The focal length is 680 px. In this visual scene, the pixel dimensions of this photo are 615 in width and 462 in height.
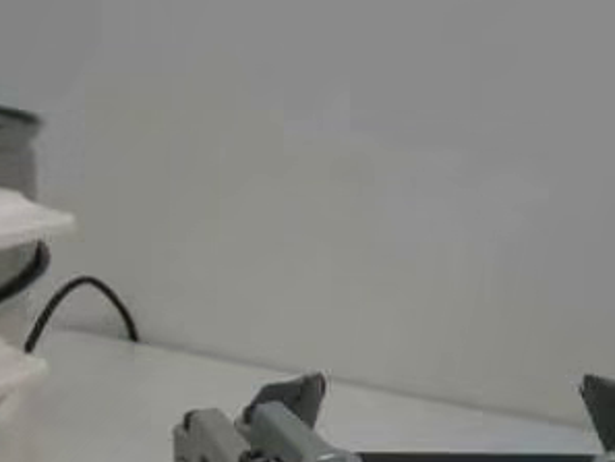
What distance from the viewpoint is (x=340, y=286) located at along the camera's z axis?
582 mm

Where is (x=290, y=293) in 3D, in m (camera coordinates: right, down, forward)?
(-0.012, 0.054, 0.601)

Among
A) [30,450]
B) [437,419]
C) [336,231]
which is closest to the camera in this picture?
[30,450]

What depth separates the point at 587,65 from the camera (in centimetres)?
47.6

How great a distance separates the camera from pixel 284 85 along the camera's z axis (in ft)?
1.874

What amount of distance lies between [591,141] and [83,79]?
0.444 m

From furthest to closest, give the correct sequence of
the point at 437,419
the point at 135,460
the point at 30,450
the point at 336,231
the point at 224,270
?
the point at 224,270 → the point at 336,231 → the point at 437,419 → the point at 135,460 → the point at 30,450

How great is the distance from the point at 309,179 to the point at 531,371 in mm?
243

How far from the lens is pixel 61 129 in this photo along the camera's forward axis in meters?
0.662

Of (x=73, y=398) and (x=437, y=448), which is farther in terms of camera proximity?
(x=73, y=398)

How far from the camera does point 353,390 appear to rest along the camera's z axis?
576 millimetres

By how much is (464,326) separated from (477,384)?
0.051 m

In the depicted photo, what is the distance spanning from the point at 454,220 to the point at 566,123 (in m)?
0.116

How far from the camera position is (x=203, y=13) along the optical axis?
58.9 centimetres

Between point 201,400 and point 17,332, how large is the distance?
23.8 centimetres

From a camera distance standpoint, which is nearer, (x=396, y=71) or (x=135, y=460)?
(x=135, y=460)

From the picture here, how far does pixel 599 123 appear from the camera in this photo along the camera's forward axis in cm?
47.9

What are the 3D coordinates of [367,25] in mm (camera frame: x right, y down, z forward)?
(48, -162, 536)

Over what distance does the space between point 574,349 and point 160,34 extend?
436 millimetres

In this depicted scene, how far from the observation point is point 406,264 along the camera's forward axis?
55.6 centimetres

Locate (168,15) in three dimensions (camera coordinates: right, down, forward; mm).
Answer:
(-115, -183, 602)

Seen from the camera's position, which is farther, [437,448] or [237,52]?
[237,52]

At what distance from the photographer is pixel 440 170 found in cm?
53.2
